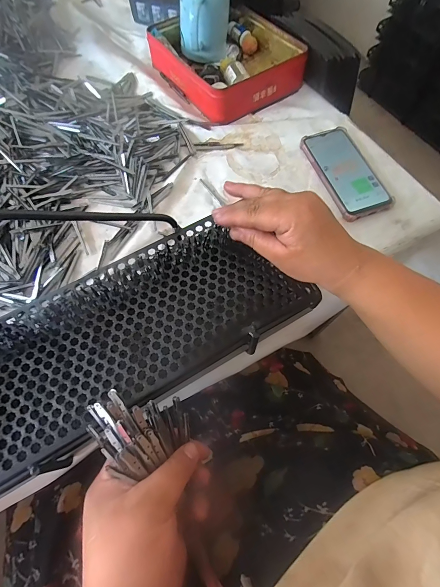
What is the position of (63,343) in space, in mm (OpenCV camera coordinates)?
(-151, 48, 302)

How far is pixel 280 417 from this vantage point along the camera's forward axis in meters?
0.368

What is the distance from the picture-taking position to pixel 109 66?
0.584 metres

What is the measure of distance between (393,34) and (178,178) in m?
1.263

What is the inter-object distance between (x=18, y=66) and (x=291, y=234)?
614 mm

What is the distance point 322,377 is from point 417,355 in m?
0.168

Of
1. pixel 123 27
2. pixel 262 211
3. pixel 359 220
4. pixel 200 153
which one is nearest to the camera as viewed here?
pixel 262 211

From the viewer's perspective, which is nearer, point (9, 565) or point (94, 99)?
point (9, 565)

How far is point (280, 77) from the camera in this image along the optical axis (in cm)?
53.0

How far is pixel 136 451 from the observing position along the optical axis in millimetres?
235

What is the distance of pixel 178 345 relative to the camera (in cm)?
30.1

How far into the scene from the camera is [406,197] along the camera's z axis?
0.473m

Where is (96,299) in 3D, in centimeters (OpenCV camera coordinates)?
(-12.5, 0.6, 31.7)

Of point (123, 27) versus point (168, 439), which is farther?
point (123, 27)

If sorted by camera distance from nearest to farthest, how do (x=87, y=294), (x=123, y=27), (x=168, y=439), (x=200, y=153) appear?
(x=168, y=439) → (x=87, y=294) → (x=200, y=153) → (x=123, y=27)

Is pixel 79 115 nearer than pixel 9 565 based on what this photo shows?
No

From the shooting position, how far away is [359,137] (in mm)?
503

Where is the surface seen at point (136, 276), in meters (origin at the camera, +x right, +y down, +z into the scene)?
(-0.087, -0.018, 0.326)

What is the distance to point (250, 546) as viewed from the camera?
9.16 inches

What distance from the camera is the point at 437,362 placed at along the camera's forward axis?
288 millimetres

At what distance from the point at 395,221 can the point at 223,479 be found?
0.402m

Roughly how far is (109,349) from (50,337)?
60 mm

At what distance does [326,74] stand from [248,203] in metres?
0.389
